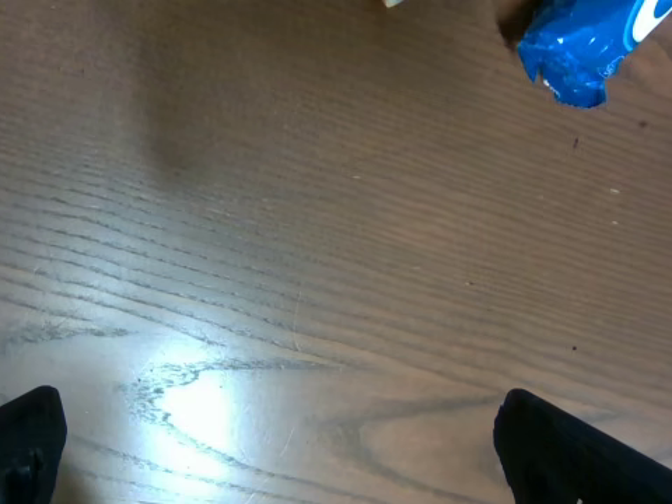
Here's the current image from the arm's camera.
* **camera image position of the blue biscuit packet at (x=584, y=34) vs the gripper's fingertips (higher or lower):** higher
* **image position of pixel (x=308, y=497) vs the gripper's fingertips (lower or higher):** lower
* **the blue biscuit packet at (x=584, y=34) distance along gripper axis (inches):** 5.2
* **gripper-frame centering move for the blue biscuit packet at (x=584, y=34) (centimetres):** right 12.6, up 7.2
